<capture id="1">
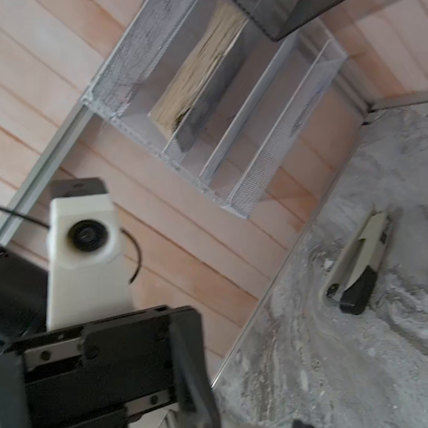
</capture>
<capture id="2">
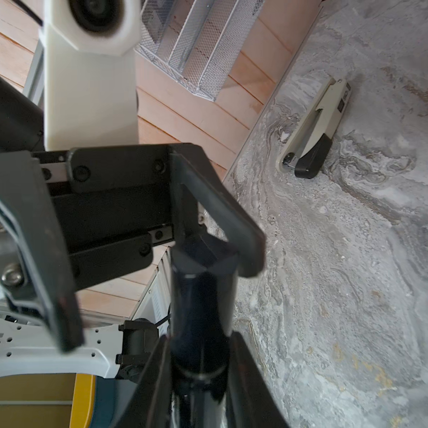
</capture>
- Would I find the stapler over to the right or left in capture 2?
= right
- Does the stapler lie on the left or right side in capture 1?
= right
